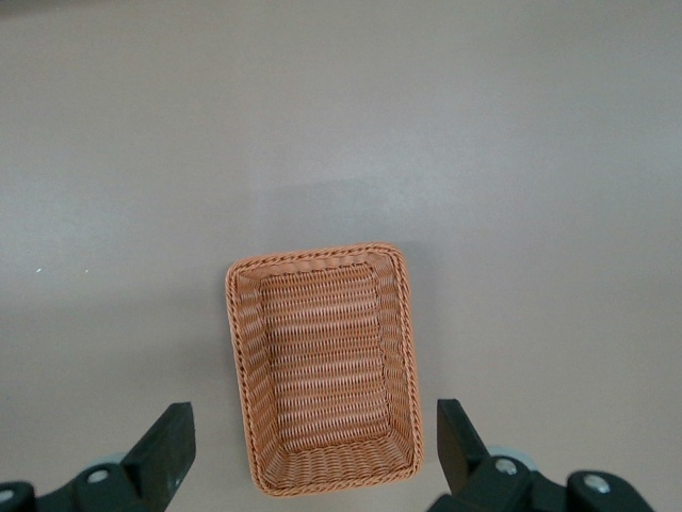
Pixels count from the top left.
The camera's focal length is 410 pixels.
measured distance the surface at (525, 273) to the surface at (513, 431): 249 mm
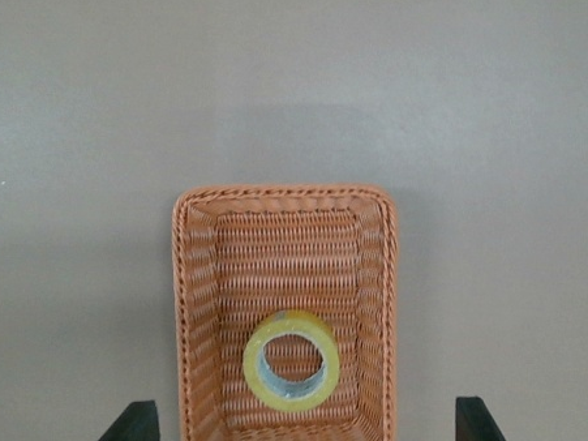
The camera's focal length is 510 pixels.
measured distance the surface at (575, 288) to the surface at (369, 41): 397 mm
